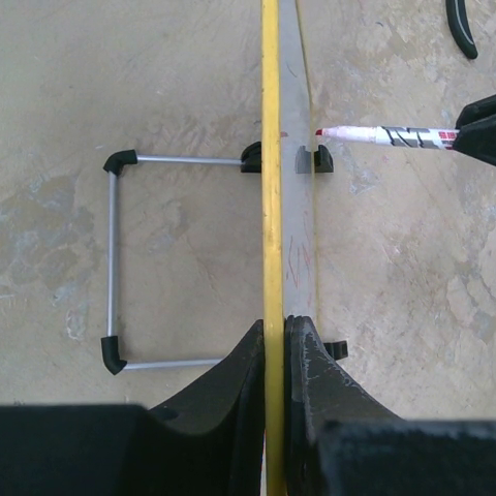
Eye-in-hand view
Measured at the fingertips, my distance to the marker is 125 millimeters.
